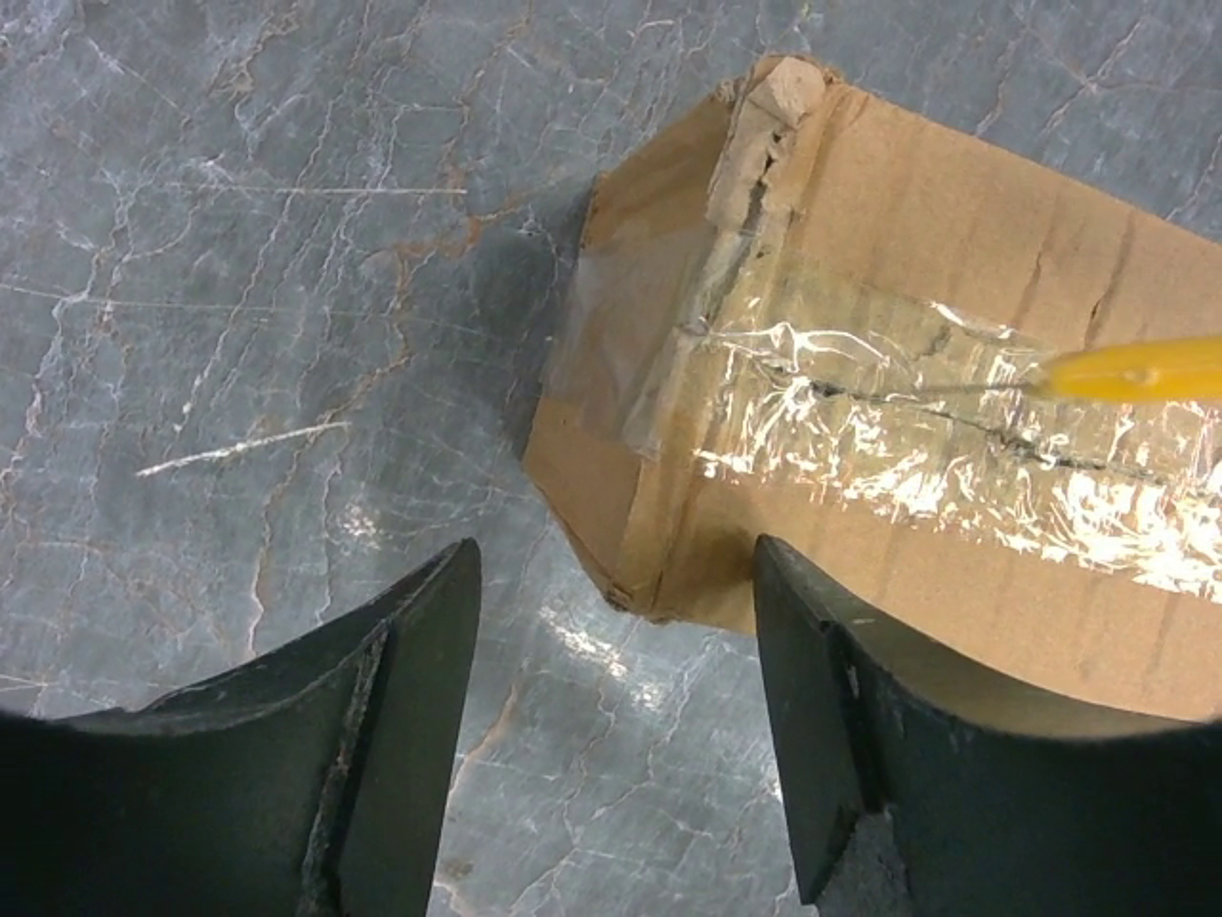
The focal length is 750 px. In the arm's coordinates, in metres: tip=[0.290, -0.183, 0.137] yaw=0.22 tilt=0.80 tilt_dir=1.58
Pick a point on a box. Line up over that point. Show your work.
Box: at (808, 256)
Spot straight below the gripper: (613, 554)
Gap right in the picture ~ 0.036 m
Gap up in the picture ~ 0.057 m
Picture right, in the arm's axes = (cos(yaw), sin(yaw)) = (cos(0.22), sin(0.22)) = (0.976, 0.218)
Picture up, in the arm's axes = (-sin(yaw), cos(yaw)) = (-0.218, 0.976)
Move = gap right * picture right + gap up * picture up = 0.036 * (0.976, 0.218) + 0.057 * (-0.218, 0.976) = (0.023, 0.063) m
Target = tip + move = (0.290, -0.183) + (0.023, 0.063) = (0.313, -0.120) m
Length of the move = sqrt(0.023**2 + 0.063**2) = 0.067 m
Lined up before moving (within 0.02 m)? 0.067 >= 0.02, so no
